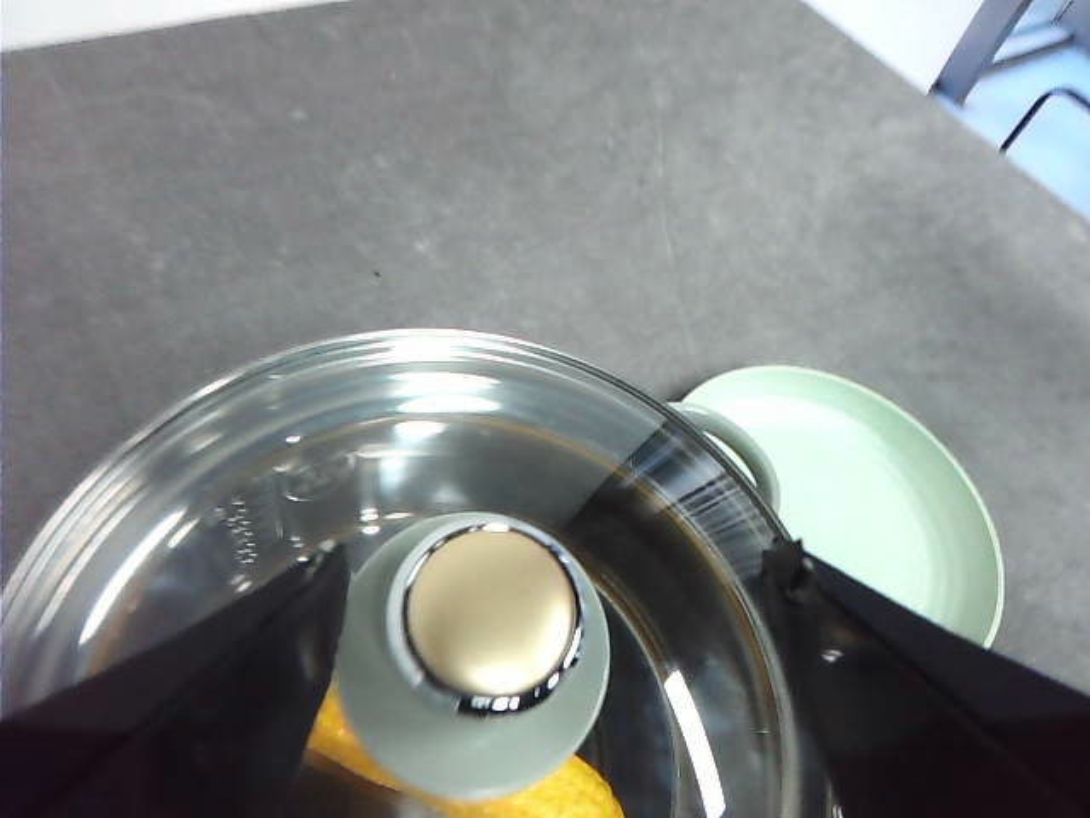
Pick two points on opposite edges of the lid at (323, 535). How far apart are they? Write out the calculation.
Real size ≈ 22.1 cm
Opposite edges: (74, 495), (753, 606)
Size in pixels = sqrt((753 - 74)^2 + (606 - 495)^2) = 688 px
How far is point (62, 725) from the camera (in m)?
0.074
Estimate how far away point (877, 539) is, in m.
0.454
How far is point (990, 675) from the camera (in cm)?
8.5
